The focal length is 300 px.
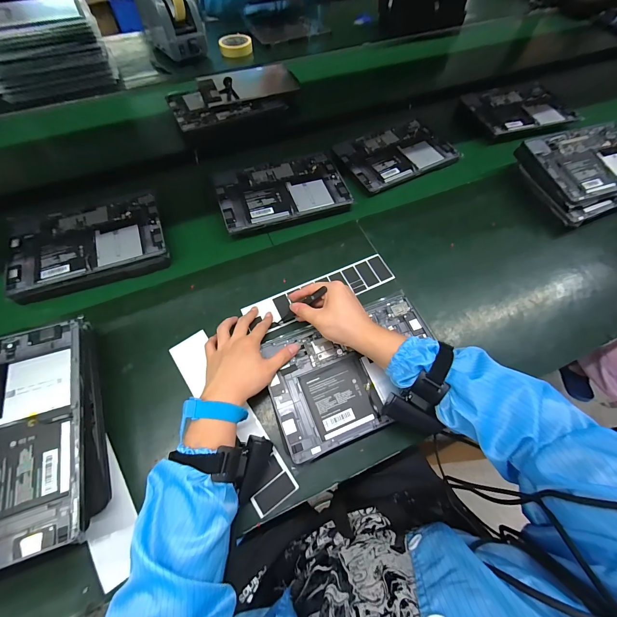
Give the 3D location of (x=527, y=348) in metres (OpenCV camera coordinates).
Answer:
(0.358, 0.065, 0.485)

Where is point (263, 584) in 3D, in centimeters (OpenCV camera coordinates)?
(-6.8, 41.5, 44.4)

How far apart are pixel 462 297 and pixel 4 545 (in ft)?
2.163

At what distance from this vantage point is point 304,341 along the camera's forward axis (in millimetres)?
445

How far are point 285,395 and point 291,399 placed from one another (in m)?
0.011

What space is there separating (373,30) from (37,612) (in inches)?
60.12

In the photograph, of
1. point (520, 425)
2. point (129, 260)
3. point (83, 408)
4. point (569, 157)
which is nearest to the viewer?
point (520, 425)

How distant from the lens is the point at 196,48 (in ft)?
2.694

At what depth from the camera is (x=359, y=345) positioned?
384mm

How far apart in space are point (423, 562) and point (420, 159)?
70.2 centimetres

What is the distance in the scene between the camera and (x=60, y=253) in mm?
510

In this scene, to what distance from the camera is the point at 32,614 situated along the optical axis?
1.069 feet

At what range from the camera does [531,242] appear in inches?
22.83

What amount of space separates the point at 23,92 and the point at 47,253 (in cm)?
55.4

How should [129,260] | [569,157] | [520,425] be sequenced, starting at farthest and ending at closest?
[569,157]
[129,260]
[520,425]

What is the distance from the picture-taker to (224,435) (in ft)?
1.102

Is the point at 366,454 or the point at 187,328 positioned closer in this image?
the point at 366,454

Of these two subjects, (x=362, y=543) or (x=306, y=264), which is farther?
(x=306, y=264)

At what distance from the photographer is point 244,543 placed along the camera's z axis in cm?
47.5

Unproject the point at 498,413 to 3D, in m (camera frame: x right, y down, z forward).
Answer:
(0.204, 0.113, 0.317)

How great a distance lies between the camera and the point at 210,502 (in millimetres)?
298

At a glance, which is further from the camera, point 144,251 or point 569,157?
point 569,157

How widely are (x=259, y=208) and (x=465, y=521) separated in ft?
2.073
